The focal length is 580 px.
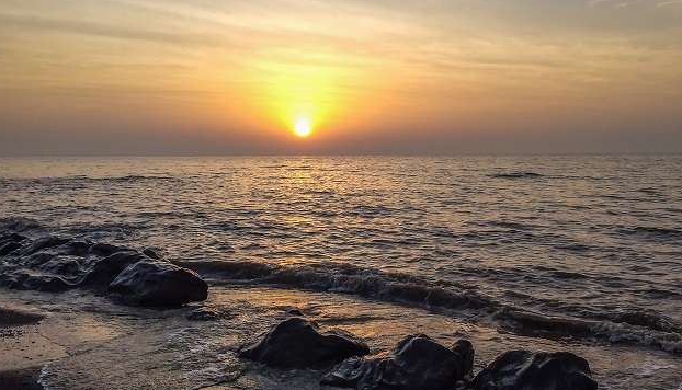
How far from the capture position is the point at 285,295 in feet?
45.6

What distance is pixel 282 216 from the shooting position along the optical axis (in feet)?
100.0

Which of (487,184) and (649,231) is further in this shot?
(487,184)

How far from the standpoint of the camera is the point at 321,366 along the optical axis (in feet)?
27.8

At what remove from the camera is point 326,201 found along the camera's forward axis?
40.8m

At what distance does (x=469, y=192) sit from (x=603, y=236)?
23859 millimetres

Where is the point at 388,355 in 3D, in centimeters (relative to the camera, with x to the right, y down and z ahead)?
(67, 224, 819)

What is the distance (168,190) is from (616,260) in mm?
40938

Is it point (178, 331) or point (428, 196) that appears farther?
point (428, 196)

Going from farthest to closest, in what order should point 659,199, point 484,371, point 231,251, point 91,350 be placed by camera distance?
point 659,199 > point 231,251 > point 91,350 > point 484,371

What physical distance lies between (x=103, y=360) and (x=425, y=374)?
467 cm

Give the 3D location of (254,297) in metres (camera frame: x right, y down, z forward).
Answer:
(-1.97, 2.35, 13.49)

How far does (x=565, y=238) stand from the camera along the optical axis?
2197cm

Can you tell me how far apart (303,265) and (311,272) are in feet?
3.43

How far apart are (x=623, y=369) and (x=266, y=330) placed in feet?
18.8

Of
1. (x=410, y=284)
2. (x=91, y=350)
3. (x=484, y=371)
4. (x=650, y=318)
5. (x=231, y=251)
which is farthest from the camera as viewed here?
(x=231, y=251)

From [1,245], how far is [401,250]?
13407 millimetres

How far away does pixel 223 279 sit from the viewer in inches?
620

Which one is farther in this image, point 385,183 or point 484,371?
point 385,183

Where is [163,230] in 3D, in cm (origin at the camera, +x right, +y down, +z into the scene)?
(-757, 152, 2522)

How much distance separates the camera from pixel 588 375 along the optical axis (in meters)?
7.33

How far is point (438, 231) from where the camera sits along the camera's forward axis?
24225 mm

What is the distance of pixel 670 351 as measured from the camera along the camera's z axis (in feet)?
31.3
